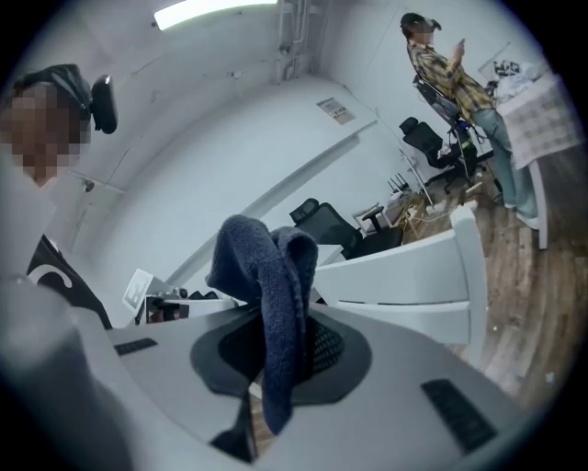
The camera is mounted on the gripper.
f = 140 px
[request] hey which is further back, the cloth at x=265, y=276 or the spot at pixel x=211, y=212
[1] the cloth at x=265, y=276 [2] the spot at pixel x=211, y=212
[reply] 2
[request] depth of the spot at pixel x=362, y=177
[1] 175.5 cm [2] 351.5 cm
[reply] 1
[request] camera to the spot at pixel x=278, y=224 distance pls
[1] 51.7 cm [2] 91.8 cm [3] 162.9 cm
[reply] 3
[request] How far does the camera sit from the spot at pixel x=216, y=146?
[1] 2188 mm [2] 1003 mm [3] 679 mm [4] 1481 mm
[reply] 4
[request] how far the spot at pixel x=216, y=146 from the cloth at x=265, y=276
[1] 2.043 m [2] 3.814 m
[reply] 1
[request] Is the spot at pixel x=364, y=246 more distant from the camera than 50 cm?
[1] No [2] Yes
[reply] 2
